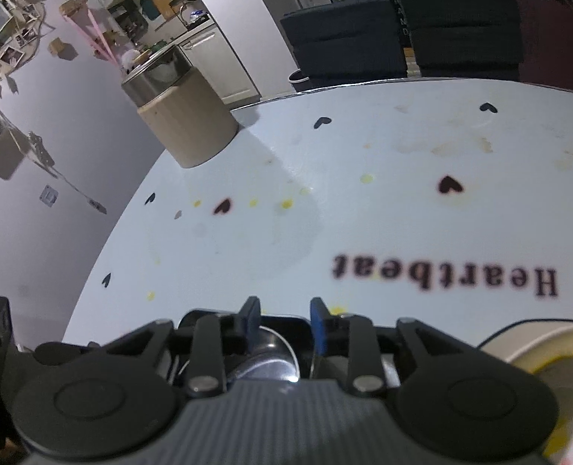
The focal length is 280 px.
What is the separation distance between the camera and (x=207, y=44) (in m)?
1.70

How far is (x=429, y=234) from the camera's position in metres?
0.24

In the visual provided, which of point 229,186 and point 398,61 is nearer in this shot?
point 229,186

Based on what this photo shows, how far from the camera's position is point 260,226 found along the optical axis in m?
0.33

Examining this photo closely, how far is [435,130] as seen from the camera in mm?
301

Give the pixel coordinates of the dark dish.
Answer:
[197, 317]

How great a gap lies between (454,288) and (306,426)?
20.9 cm

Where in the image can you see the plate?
[529, 345]

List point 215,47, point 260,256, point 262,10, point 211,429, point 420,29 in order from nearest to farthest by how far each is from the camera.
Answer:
point 211,429, point 260,256, point 420,29, point 262,10, point 215,47

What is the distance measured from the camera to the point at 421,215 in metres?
0.25

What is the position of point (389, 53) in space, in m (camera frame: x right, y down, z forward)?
(0.272, -0.481, 0.586)

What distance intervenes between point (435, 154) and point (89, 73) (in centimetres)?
103.5

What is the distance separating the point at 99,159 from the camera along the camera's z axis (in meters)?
0.75

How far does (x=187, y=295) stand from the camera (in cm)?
32.2

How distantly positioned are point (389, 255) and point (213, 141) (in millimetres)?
361

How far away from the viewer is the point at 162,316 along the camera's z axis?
1.049 ft

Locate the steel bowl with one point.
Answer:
(268, 356)

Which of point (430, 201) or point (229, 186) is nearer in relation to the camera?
point (430, 201)

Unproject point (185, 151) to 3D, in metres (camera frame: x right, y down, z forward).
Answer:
(-0.178, -0.145, 0.451)

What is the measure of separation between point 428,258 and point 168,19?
9.395 feet
